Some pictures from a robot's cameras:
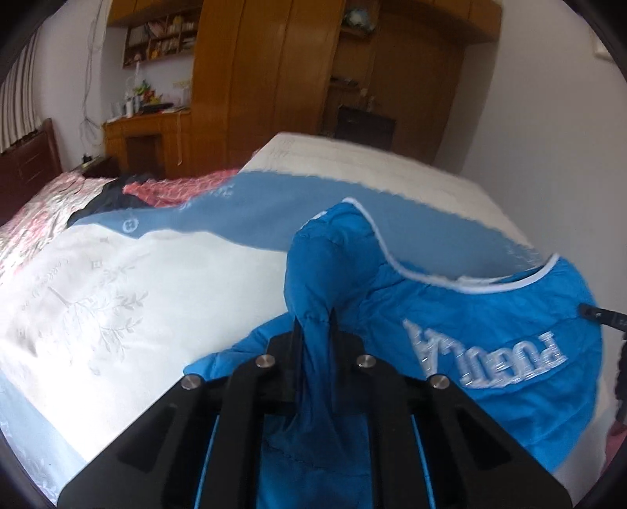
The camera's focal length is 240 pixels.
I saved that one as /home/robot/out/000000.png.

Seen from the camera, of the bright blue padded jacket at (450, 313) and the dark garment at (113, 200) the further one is the dark garment.
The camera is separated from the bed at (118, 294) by 210 mm.
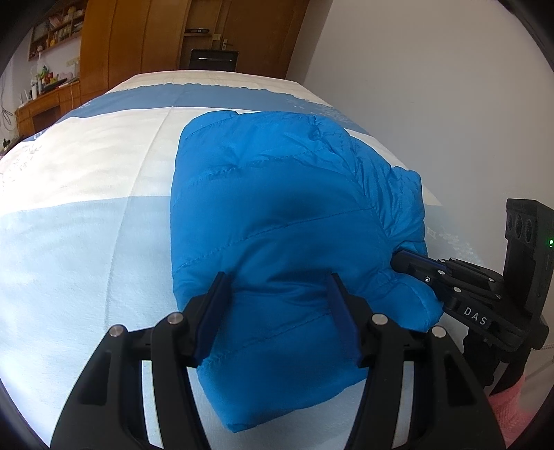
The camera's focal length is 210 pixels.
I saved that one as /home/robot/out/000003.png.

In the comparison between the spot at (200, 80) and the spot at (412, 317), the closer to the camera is the spot at (412, 317).
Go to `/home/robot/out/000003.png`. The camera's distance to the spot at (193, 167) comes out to 166 mm.
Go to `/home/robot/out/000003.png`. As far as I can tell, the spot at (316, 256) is 126 mm from the camera.
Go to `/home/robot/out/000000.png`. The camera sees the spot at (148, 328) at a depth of 193 mm.
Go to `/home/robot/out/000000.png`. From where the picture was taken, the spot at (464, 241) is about 445 mm away.
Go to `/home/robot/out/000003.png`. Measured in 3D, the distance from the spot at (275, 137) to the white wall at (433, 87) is 1131 mm.
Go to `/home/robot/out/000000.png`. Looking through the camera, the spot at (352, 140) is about 1510 mm away.
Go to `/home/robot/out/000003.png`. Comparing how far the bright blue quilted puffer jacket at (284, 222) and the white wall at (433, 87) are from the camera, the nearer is the bright blue quilted puffer jacket.
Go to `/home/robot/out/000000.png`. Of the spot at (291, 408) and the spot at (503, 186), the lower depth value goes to the spot at (291, 408).
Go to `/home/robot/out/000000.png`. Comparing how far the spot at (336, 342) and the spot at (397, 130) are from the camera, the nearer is the spot at (336, 342).
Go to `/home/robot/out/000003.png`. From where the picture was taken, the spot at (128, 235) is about 156 mm away.
